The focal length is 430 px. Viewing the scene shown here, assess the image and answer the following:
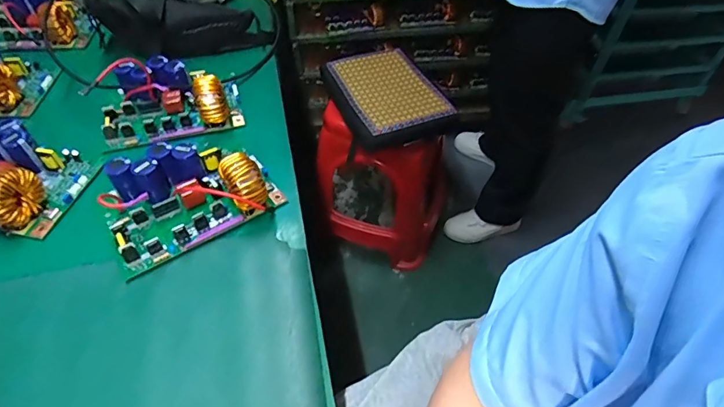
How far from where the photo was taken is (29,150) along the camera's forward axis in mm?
532

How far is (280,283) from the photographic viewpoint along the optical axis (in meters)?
0.465

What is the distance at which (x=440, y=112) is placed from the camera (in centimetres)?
98.7

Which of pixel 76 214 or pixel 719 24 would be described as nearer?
pixel 76 214

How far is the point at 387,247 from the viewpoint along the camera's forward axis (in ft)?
4.020

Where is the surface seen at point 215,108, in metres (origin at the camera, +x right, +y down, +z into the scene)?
(-0.203, -0.131, 0.598)

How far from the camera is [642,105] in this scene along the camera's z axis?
5.392 feet

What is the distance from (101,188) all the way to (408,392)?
0.441 metres

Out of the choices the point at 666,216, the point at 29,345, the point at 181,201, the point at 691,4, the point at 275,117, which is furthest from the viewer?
the point at 691,4

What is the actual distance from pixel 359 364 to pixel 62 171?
30.95 inches

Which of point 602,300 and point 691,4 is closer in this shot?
point 602,300

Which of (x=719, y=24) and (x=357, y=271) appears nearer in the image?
(x=357, y=271)

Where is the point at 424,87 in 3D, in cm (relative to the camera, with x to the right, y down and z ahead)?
(15.0, -28.0, 104.2)

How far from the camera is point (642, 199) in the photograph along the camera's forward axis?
8.14 inches

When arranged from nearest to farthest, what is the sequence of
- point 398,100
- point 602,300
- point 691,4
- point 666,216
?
point 666,216, point 602,300, point 398,100, point 691,4

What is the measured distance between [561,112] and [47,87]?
1.403 metres

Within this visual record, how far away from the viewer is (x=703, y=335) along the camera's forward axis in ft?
0.634

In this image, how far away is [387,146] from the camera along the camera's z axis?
97.4cm

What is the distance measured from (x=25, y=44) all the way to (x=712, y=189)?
3.113 feet

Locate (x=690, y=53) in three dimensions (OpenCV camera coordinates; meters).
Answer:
(1.208, -0.551, 1.602)

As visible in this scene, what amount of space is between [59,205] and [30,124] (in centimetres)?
23.5

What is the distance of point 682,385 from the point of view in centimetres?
20.1

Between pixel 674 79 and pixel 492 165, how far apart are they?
2.633ft
